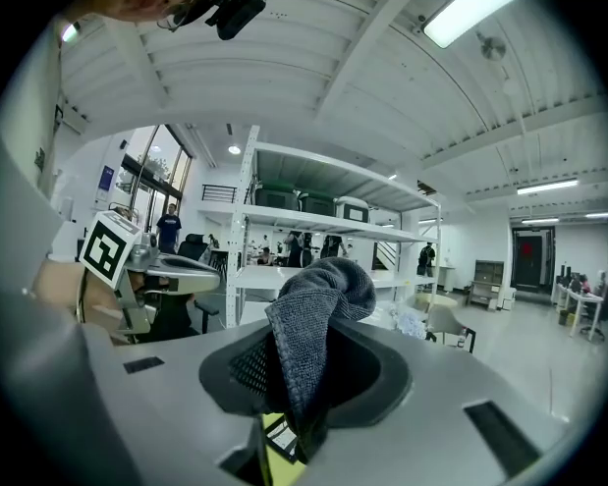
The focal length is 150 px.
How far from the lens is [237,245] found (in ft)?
2.568

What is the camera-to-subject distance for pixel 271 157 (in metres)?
0.949

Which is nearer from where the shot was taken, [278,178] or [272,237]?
[278,178]

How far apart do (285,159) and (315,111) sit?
112.0 cm

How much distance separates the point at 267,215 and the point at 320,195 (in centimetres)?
46.2

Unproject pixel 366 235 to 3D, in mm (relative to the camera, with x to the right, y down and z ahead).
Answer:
(649, -82, 1459)

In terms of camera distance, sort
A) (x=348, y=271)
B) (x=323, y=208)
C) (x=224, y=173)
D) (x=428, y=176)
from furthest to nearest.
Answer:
1. (x=224, y=173)
2. (x=428, y=176)
3. (x=323, y=208)
4. (x=348, y=271)

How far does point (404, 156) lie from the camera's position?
1.868 m

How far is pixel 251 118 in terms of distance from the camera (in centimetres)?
134.7

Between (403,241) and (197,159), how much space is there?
793.7 centimetres

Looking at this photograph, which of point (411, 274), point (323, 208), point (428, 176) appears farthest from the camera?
point (428, 176)

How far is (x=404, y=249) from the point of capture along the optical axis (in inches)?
70.11

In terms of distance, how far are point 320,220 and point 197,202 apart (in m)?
7.137

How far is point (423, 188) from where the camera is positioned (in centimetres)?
358.0

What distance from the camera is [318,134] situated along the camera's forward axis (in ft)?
5.188

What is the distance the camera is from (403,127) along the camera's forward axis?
1415mm

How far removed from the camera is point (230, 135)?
4.284m

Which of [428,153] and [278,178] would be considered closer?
[278,178]

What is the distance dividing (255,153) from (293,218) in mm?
533

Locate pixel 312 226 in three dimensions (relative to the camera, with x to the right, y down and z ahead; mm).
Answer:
(78, -147, 1292)

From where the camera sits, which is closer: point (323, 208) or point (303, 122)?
point (323, 208)

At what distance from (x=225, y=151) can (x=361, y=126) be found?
238.72 inches

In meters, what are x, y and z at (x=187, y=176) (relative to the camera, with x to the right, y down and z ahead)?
(-4.945, -2.834, 5.032)
